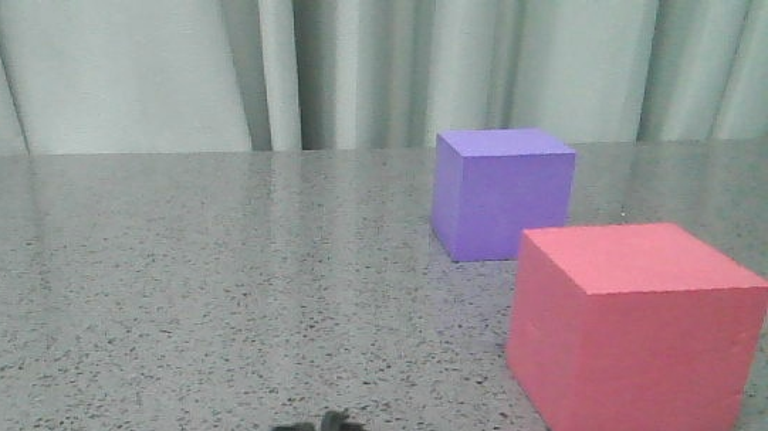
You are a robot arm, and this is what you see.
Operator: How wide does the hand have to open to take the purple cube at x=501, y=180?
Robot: Somewhere near 7.9 cm.
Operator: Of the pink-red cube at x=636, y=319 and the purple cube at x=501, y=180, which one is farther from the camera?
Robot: The purple cube is further away.
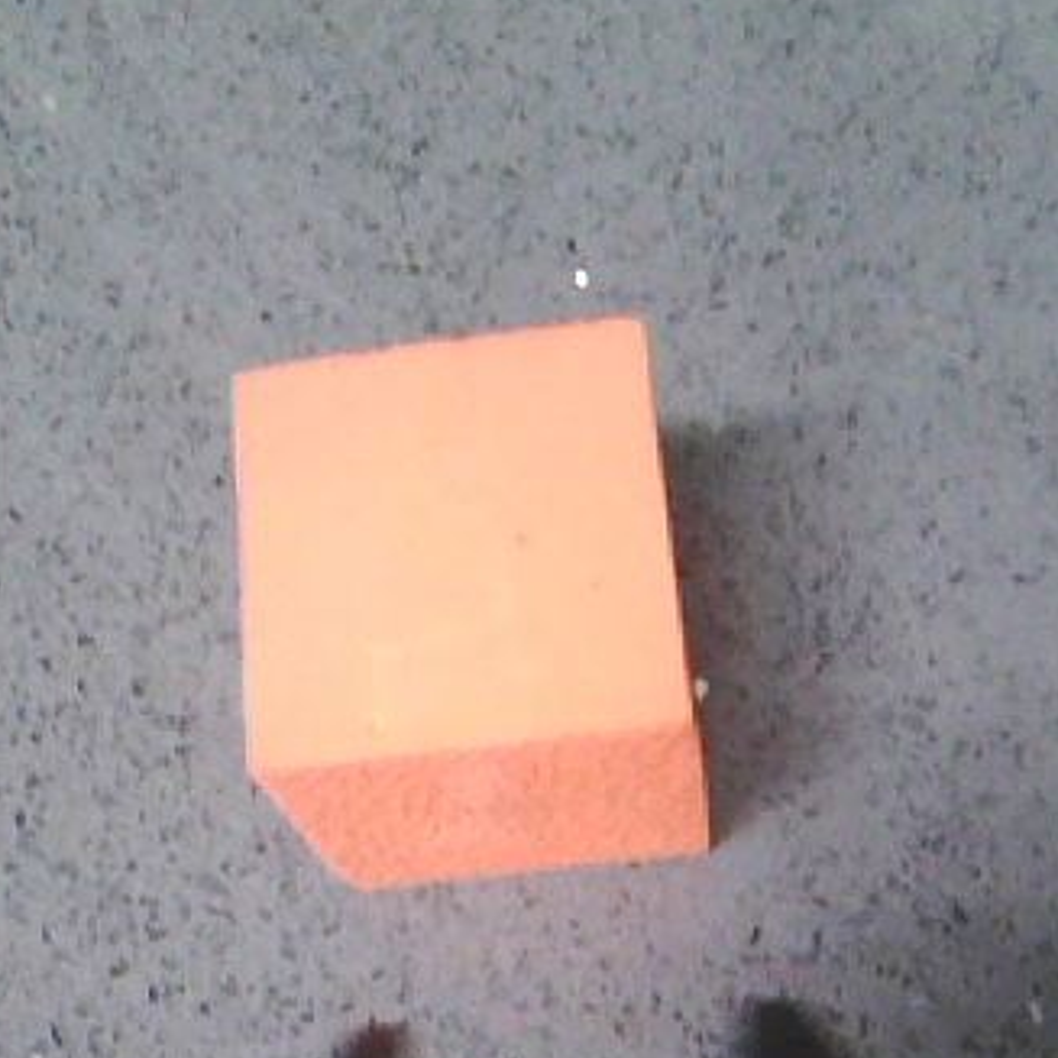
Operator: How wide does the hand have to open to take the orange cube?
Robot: Somewhere near 5.8 cm.
